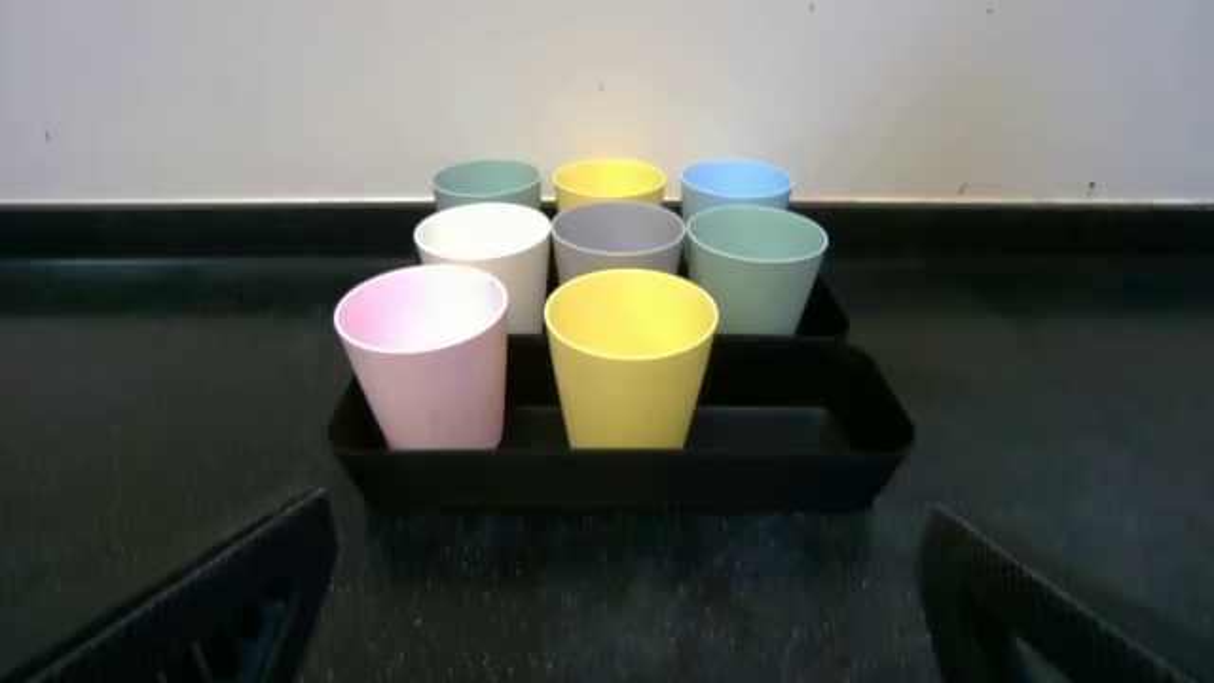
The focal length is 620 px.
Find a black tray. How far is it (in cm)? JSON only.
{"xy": [803, 429], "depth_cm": 33.9}
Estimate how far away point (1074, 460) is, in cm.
31.8
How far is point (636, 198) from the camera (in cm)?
41.9
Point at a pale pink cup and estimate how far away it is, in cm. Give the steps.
Location: (420, 319)
Opposite edges: (421, 266), (421, 448)
Size in the image = 448 - 266 = 182 px
Physical size ~ 8.6 cm
Depth = focal length * physical size / size in the image = 620 * 8.6 / 182 = 29.3 cm
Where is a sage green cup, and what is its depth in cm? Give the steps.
Location: (752, 293)
Opposite edges: (689, 267), (817, 272)
Size in the image = sqrt((817 - 689)**2 + (272 - 267)**2) = 128 px
Physical size ~ 6.9 cm
Depth = focal length * physical size / size in the image = 620 * 6.9 / 128 = 33.4 cm
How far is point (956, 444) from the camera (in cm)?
32.9
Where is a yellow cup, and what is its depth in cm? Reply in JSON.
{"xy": [630, 319], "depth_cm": 31.0}
